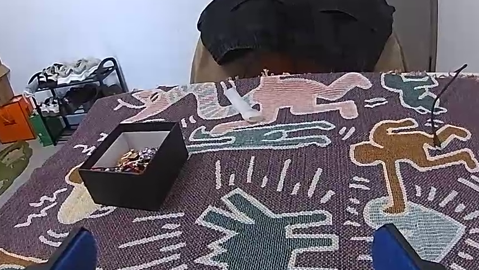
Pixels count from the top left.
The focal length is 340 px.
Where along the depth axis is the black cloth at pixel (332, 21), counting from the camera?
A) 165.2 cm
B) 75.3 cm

B)

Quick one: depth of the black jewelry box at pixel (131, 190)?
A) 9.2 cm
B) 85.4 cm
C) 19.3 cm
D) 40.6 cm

D)

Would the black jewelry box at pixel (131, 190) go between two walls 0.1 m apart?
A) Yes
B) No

B)

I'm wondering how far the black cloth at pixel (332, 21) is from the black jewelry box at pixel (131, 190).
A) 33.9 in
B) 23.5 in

B)

